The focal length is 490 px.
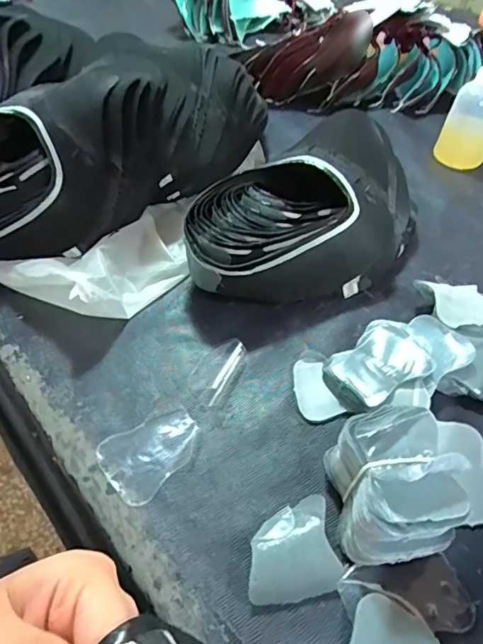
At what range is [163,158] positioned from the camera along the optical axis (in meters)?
0.48

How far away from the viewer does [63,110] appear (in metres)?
0.44

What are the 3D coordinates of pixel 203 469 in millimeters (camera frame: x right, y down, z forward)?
(-28, 109, 360)

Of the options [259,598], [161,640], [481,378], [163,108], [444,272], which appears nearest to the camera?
[161,640]

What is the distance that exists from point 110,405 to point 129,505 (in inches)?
3.36

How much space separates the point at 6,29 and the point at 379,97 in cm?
51.6

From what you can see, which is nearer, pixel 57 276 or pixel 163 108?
pixel 57 276

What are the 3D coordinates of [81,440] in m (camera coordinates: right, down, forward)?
(-0.122, 0.090, 0.372)

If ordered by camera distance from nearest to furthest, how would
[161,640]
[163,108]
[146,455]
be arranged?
[161,640] < [146,455] < [163,108]

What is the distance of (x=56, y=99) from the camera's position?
1.481 ft

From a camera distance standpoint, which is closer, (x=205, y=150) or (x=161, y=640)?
(x=161, y=640)

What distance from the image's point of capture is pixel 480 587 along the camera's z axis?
313 millimetres

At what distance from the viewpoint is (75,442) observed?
369 millimetres

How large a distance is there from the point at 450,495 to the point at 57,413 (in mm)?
288

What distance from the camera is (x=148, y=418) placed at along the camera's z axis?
383 mm

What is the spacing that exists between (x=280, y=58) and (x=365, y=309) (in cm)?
42.3

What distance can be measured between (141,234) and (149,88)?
136mm

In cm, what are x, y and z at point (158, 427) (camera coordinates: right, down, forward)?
(-6.4, 8.1, 37.9)

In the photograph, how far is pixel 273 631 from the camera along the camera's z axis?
293mm

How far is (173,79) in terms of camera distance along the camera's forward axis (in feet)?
1.60

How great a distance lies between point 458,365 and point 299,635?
232 mm

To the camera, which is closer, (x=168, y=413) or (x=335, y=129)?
(x=168, y=413)

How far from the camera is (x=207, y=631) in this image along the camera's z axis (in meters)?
0.29
